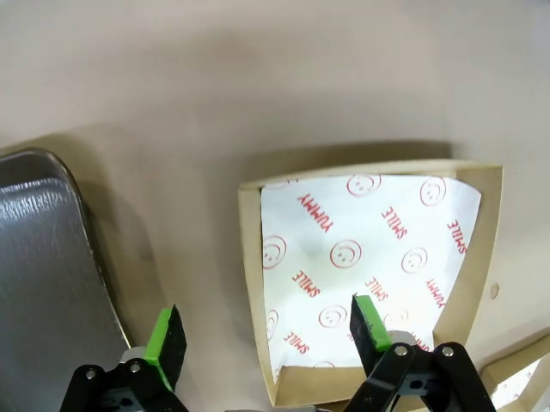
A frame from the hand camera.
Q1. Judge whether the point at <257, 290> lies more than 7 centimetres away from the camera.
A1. Yes.

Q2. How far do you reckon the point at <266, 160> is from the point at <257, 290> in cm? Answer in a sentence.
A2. The distance is about 7 centimetres.

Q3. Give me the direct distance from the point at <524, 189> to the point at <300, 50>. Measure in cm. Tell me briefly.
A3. About 18 centimetres.

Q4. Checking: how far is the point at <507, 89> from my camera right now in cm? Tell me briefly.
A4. Close to 14 centimetres.

